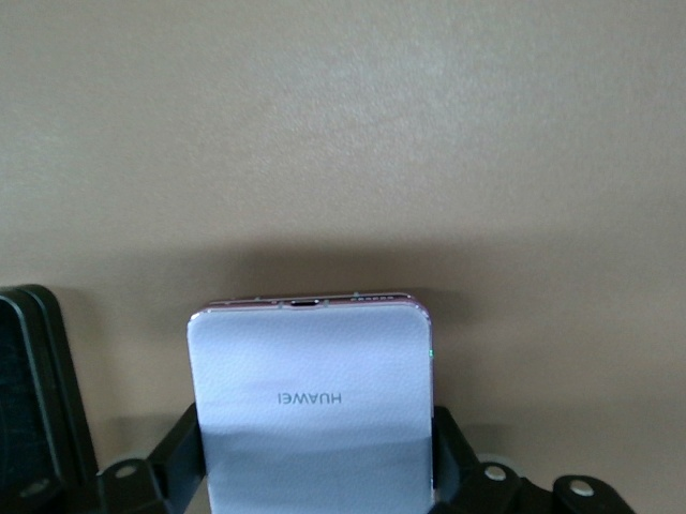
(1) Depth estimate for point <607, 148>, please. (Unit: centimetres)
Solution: 12.5
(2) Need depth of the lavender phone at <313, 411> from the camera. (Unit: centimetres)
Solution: 12.7
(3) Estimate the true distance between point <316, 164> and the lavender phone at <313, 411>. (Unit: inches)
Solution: 3.0
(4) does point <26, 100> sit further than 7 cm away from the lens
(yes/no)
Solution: yes
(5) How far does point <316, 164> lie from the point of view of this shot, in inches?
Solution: 5.1
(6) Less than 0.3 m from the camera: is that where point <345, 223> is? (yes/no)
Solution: yes
